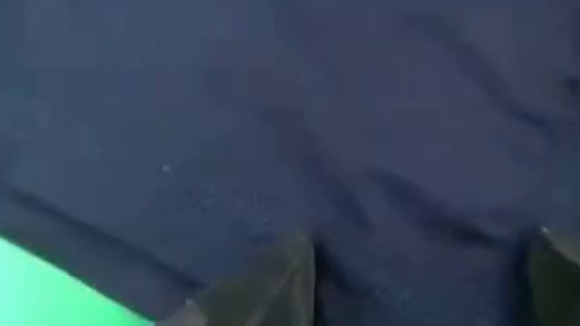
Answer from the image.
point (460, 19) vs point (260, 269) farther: point (460, 19)
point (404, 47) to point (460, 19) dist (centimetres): 1.2
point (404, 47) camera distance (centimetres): 11.7
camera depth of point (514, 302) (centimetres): 10.9
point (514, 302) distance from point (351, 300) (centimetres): 3.1
